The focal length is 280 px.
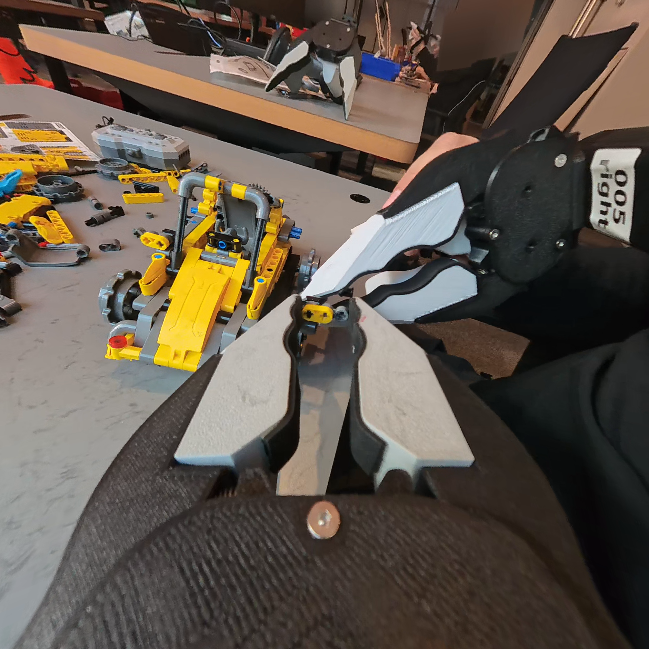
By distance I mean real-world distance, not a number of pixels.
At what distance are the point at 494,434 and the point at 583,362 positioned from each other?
174 millimetres

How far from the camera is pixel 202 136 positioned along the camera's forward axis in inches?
20.50

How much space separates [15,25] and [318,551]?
236.4cm

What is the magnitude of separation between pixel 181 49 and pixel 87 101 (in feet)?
1.26

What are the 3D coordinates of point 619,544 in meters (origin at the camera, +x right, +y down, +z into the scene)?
(0.117, 0.087, 0.108)

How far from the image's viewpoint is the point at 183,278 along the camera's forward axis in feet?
0.56

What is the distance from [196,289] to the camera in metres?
0.17

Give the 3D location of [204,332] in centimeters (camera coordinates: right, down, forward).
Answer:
(-6.8, 0.5, 15.7)

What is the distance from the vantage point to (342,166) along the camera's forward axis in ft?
1.93

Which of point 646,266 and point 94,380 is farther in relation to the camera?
point 646,266

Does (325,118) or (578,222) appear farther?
(325,118)

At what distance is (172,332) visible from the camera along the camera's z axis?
0.15 m

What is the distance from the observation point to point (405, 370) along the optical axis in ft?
0.29

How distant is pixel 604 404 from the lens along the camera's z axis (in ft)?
0.49

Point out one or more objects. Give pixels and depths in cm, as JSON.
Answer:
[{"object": "grey table", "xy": [67, 406], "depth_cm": 15.4}, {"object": "printed sheet", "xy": [35, 138], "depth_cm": 38.2}, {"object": "short yellow beam", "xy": [317, 312], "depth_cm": 13.6}, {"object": "grey battery box", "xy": [139, 145], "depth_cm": 35.8}]

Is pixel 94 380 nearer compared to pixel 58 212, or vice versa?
pixel 94 380

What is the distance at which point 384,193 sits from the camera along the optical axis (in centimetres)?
49.5

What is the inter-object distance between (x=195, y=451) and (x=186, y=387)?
0.073 feet
